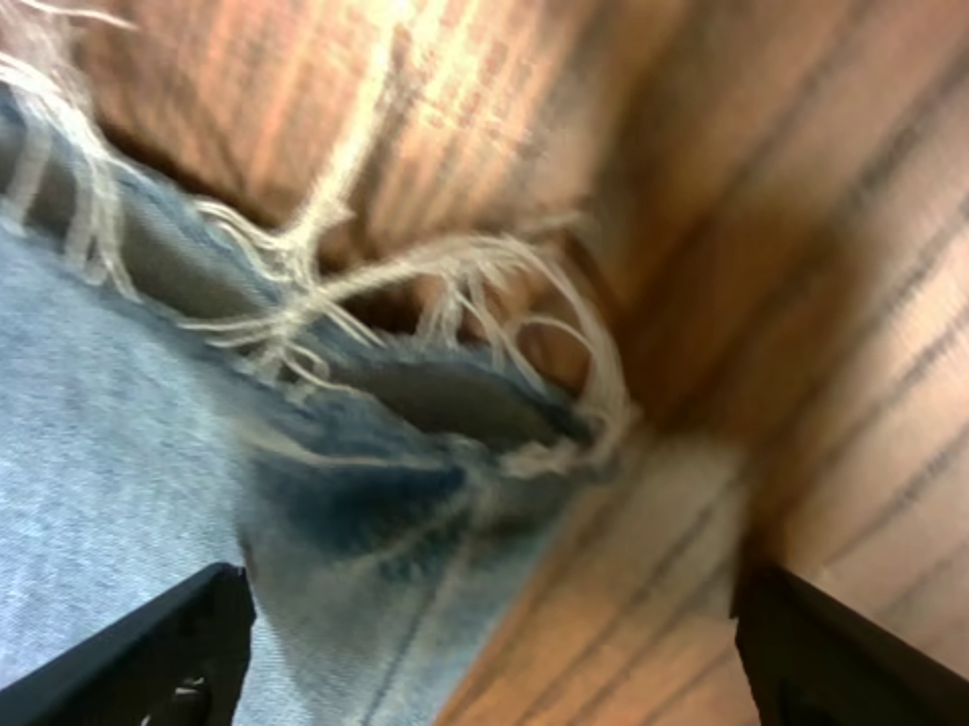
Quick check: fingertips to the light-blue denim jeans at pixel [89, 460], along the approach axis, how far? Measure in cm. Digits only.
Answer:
1.2
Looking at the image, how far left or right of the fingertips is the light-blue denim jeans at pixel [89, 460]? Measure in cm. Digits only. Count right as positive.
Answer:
-6.2
